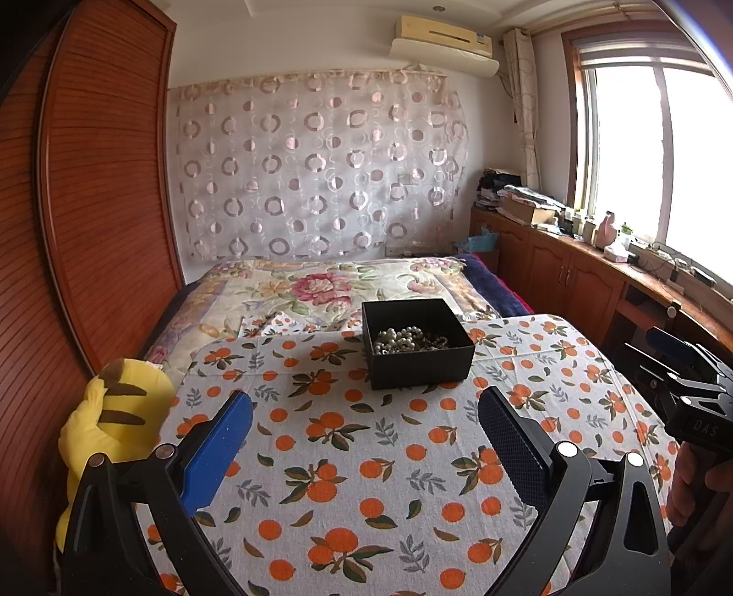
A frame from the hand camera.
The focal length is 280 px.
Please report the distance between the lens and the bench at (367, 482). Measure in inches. 9.1
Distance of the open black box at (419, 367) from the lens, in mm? 326
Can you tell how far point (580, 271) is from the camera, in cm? 118.2
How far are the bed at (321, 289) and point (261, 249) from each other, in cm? 112.4
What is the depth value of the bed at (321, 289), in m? 1.219
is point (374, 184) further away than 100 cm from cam Yes.
